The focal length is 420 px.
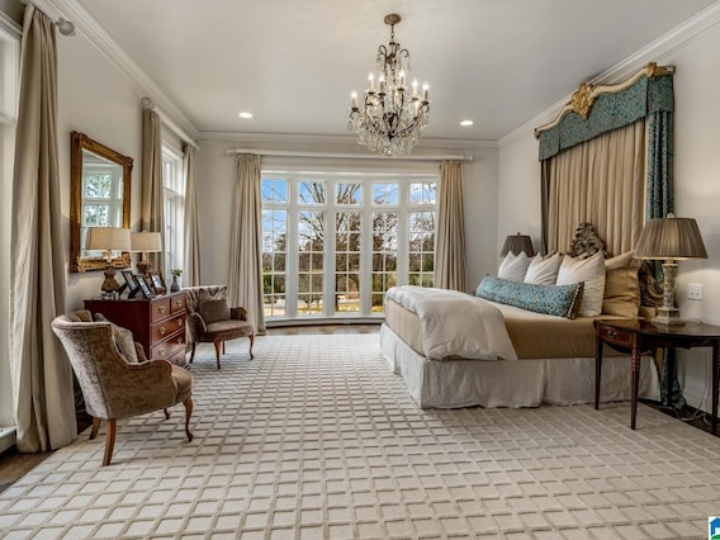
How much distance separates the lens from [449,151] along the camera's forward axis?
21.4 ft

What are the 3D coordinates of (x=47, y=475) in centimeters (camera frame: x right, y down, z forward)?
(-167, 110, 223)

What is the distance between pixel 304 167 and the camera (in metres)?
6.42

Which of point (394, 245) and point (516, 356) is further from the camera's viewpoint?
point (394, 245)

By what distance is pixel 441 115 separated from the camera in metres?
5.40

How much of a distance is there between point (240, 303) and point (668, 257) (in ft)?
16.7

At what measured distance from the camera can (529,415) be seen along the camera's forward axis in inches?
122

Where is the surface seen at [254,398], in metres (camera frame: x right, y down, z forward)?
(-0.86, 1.05, 3.40)

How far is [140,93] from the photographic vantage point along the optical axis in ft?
13.9

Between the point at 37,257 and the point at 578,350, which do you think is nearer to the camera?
the point at 37,257

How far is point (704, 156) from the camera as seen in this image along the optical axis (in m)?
3.11

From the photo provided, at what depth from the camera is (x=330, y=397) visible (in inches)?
136

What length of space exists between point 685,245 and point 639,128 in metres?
1.37

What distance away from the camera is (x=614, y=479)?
7.12ft

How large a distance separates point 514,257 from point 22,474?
483 centimetres

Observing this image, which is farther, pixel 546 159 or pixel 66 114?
pixel 546 159

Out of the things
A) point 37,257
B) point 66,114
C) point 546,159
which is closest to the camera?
point 37,257

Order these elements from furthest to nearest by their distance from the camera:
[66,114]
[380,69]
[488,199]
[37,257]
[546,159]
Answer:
[488,199]
[546,159]
[380,69]
[66,114]
[37,257]

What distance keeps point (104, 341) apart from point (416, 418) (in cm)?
207

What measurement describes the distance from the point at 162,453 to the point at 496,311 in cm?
247

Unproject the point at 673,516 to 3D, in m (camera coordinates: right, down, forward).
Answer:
(1.42, 1.11, 1.86)

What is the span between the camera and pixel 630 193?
3.77 meters

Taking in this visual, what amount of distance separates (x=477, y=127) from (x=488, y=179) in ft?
3.30
